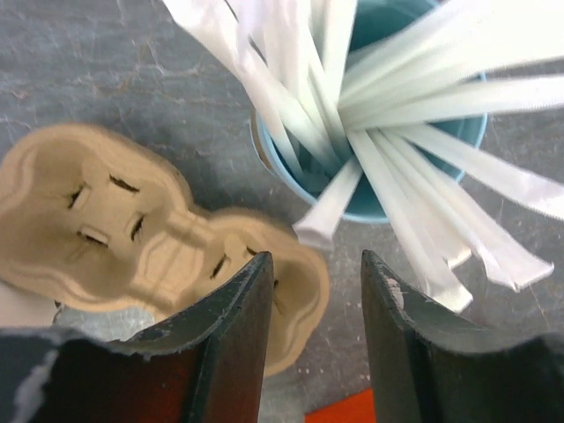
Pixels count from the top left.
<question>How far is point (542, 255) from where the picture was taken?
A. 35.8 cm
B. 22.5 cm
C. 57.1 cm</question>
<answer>A</answer>
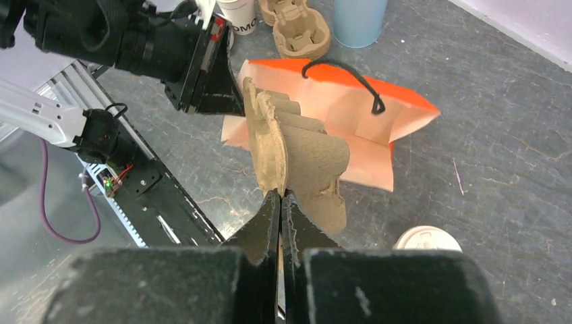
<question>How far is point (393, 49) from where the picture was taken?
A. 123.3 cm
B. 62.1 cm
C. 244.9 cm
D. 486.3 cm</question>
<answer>B</answer>
